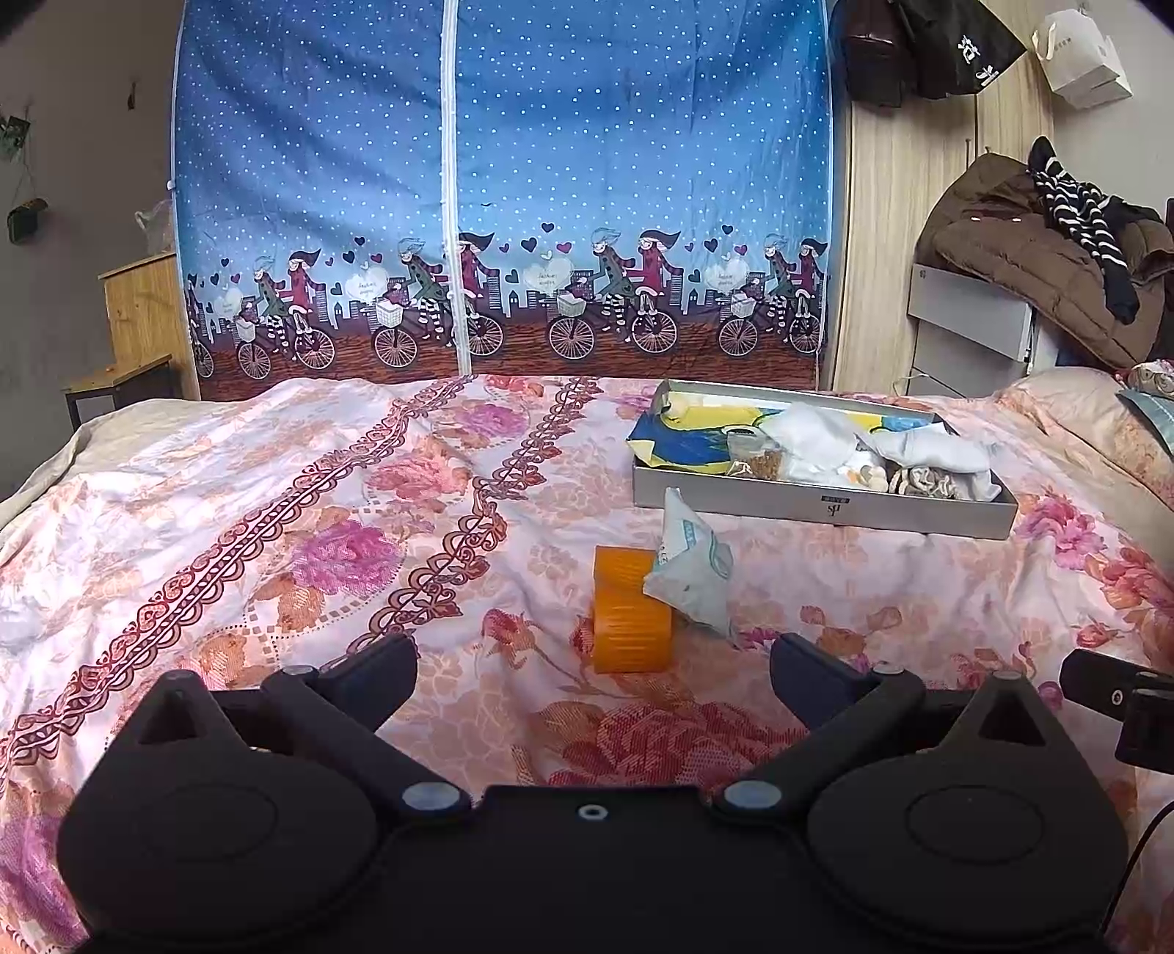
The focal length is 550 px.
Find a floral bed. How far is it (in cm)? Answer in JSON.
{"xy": [309, 529], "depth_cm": 37.7}
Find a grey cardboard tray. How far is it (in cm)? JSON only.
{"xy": [822, 507], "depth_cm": 40.7}
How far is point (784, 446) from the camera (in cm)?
45.2
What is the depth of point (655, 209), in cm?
95.9
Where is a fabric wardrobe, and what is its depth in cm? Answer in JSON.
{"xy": [500, 184], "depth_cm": 90.2}
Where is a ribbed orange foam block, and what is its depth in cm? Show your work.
Position in the image: (629, 610)
Edges: (591, 609), (672, 611)
Apparent size = √((672 - 591)² + (611 - 609)²) = 81 px
Physical size ≈ 4.1 cm
Depth = focal length · physical size / apparent size = 550 · 4.1 / 81 = 27.8 cm
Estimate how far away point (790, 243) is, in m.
1.02
